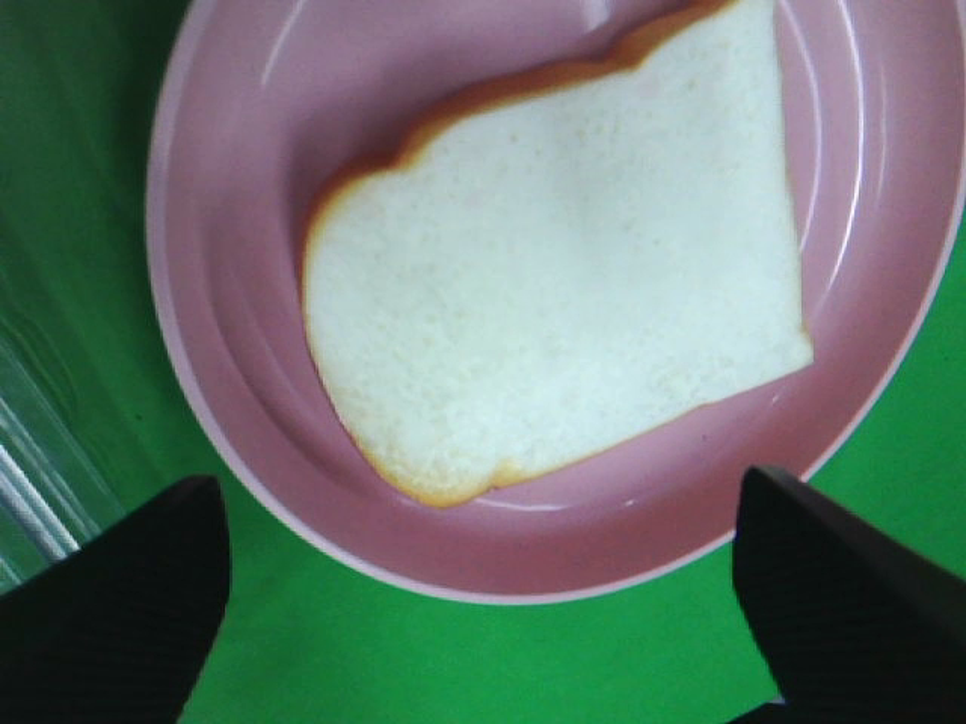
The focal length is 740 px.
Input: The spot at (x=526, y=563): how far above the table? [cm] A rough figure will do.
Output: 2
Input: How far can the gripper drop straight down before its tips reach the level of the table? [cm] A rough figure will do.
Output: 9
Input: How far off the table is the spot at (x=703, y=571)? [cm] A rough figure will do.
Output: 0
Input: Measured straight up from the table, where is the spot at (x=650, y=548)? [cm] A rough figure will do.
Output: 3
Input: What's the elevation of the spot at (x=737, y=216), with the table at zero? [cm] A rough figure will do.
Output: 3
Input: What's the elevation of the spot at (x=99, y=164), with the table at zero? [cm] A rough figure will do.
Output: 0
